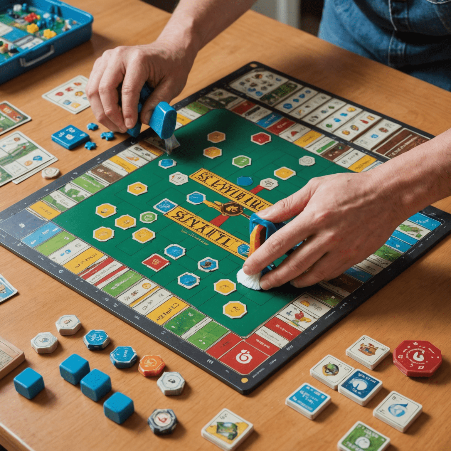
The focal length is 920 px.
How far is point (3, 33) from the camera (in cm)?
119.4
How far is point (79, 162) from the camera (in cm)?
101.7
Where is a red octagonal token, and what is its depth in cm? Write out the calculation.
Pixel: (417, 358)
Edge pixels: (393, 355), (441, 361)
Apparent size = sqrt((441 - 393)^2 + (361 - 355)^2) = 48 px
Physical size ≈ 4.3 cm
Distance = focal length * physical size / apparent size = 920 * 4.3 / 48 = 82.4 cm
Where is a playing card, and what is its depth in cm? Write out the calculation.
Pixel: (70, 95)
Edge pixels: (43, 98), (85, 92)
Apparent size = sqrt((85 - 43)^2 + (98 - 92)^2) = 42 px
Physical size ≈ 5.3 cm
Distance = focal length * physical size / apparent size = 920 * 5.3 / 42 = 116.1 cm
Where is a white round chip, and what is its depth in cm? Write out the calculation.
Pixel: (44, 343)
Edge pixels: (31, 344), (57, 341)
Apparent size = sqrt((57 - 31)^2 + (344 - 341)^2) = 26 px
Physical size ≈ 2.4 cm
Distance = focal length * physical size / apparent size = 920 * 2.4 / 26 = 84.9 cm
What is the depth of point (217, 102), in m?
1.110
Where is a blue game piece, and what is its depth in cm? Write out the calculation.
Pixel: (163, 120)
Edge pixels: (163, 102), (163, 139)
Apparent size = 139 - 102 = 37 px
Physical size ≈ 4.1 cm
Distance = focal length * physical size / apparent size = 920 * 4.1 / 37 = 101.9 cm
